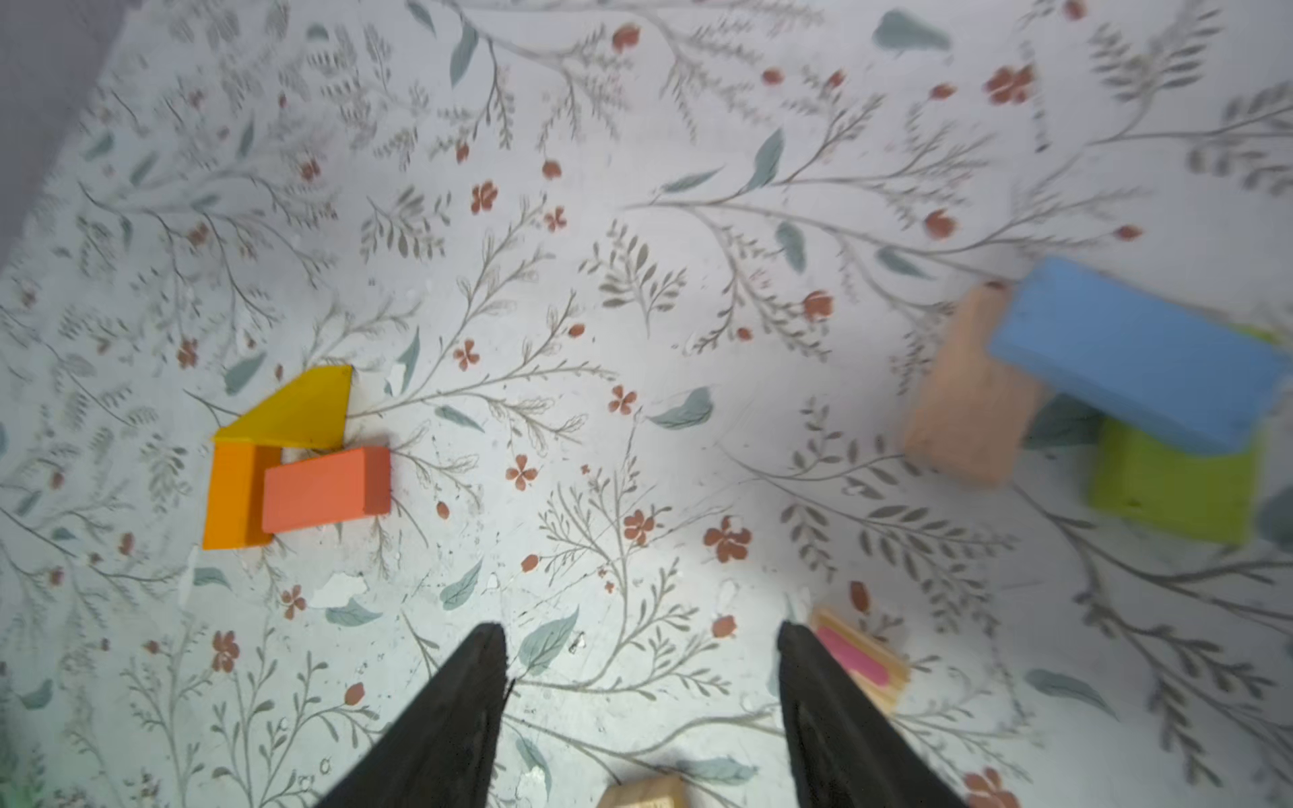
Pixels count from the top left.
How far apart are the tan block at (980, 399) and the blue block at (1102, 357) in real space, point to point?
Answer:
30 mm
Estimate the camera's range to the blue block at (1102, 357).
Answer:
129 mm
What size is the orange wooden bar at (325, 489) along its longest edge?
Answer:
62 mm
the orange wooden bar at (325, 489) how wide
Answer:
30 mm
